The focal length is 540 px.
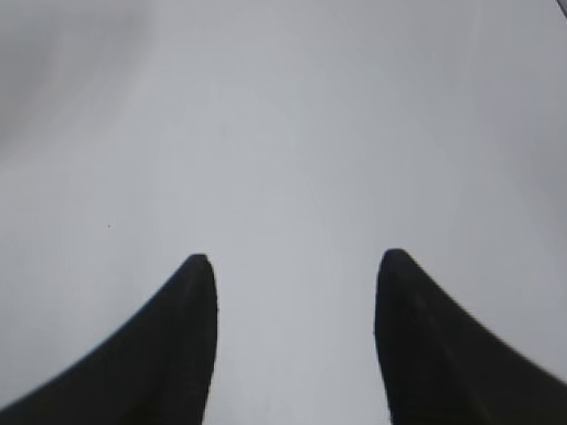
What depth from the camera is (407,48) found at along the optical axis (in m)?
0.466

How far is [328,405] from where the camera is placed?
0.308 meters

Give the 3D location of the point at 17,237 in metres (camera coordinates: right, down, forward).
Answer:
(-0.180, 0.017, 0.377)

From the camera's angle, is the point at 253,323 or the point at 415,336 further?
the point at 253,323

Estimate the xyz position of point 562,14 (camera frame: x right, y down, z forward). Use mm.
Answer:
(254, -180, 481)

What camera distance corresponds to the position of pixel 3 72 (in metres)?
0.468

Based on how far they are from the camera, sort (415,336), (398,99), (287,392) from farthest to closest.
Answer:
(398,99) > (287,392) > (415,336)

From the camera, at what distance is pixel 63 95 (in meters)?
0.450

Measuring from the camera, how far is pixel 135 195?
15.42 inches

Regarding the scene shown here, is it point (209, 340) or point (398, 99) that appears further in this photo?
point (398, 99)

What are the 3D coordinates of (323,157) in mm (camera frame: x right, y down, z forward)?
(30, -41, 403)

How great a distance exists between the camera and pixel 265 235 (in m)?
0.369

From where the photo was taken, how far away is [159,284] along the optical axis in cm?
35.3

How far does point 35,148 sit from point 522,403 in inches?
16.57

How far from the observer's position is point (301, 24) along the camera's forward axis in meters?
0.488

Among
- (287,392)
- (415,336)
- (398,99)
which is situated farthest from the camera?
(398,99)

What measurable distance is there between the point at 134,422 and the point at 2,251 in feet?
1.145

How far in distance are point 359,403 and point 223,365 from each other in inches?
3.16

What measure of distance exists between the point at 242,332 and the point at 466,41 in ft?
1.050

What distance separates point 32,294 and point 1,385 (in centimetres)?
5.6

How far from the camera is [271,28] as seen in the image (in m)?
0.487

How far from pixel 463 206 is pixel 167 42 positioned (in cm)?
29.3

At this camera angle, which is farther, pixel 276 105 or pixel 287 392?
pixel 276 105
